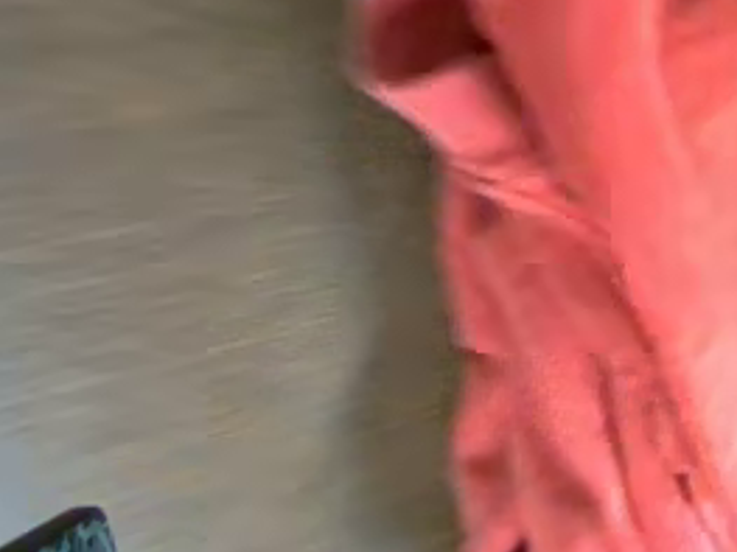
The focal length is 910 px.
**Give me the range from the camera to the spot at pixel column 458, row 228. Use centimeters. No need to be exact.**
19

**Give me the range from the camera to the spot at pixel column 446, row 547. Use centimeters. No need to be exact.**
24

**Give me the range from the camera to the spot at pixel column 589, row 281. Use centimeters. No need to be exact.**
18

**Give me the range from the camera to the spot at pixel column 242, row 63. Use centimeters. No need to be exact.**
18

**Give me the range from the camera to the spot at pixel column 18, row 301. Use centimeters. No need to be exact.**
19

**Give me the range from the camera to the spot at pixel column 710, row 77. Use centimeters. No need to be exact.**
16

